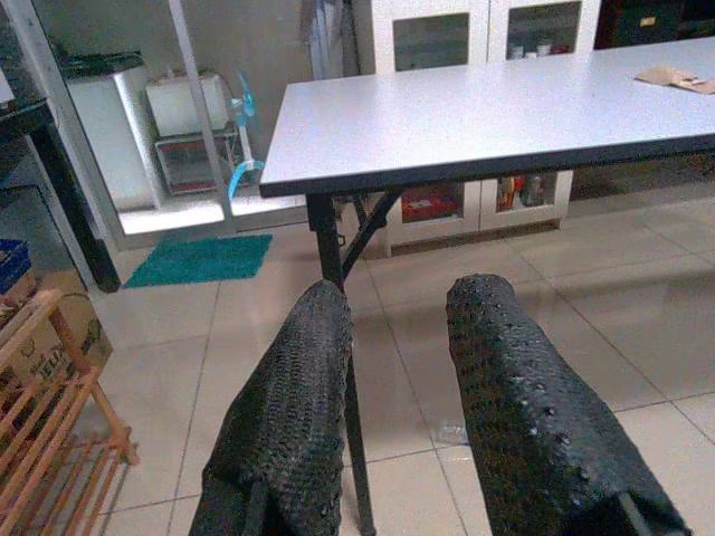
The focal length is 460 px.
**Give me the range from the camera to point (x=675, y=396). Use inches. No need to be exact.**
40 inches

**I need to know which of point (x=533, y=408) and point (x=103, y=508) is farther from the camera.**
Point (x=103, y=508)

**Does point (x=369, y=501) or point (x=473, y=432) sit farther from the camera?**
Point (x=369, y=501)

**What's the camera's distance to point (x=73, y=391) (inches)? No need to be exact.**
33 inches

**the camera and point (x=416, y=426) less than 18 inches apart?**
No

**Taking depth into account, what's the distance between point (x=73, y=391) and point (x=473, y=432) (inches)? No need to be exact.**
38 inches

